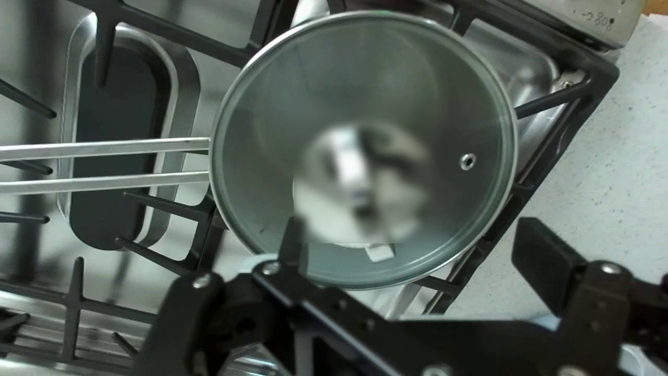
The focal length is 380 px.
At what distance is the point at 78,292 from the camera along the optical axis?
15.24 inches

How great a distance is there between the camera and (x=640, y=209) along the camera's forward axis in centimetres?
42.8

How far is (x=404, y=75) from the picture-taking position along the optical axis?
0.652 feet

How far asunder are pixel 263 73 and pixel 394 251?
14.4 cm

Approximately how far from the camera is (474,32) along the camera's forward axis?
32.2 cm

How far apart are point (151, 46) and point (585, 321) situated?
0.36 metres

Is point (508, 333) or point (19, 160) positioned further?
point (19, 160)

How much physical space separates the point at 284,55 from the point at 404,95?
0.220 ft

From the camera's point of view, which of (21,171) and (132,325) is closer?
(21,171)

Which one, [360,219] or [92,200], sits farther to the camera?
[92,200]

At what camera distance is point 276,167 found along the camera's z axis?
0.22 metres

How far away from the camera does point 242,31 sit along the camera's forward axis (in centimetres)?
33.3

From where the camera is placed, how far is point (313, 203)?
0.759 ft

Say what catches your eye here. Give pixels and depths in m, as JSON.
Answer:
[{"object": "oval burner", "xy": [117, 94], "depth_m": 0.336}, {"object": "small metal-ringed vent", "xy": [468, 162], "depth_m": 0.226}, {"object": "black grate", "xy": [182, 32], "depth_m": 0.270}]

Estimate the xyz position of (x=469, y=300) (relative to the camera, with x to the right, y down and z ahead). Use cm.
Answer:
(16.8, 14.0, 48.3)

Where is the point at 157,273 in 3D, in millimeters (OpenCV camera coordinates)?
(-210, 99, 451)

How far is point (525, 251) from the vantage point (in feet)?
0.49

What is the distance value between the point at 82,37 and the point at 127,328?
0.32 meters
